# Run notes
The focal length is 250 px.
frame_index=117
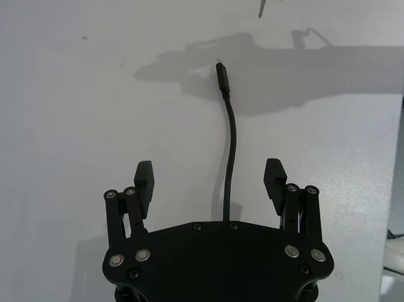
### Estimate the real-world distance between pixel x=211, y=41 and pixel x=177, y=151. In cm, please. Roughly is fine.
~17 centimetres.

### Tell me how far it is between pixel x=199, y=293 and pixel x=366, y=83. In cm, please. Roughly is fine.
~31 centimetres.

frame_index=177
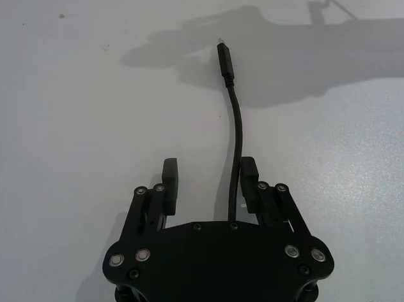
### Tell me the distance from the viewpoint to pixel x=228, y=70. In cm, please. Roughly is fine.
~20 centimetres.

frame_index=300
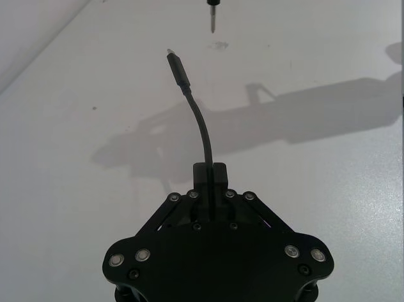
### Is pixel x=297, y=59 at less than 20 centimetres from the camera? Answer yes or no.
No.

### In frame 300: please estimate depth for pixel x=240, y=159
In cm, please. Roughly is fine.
~28 centimetres.

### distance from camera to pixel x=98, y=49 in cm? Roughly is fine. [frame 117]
~34 centimetres.

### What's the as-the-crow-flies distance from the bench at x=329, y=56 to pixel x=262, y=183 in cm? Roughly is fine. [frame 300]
~22 centimetres.

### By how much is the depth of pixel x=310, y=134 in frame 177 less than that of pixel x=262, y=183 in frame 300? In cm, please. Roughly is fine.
7 centimetres.

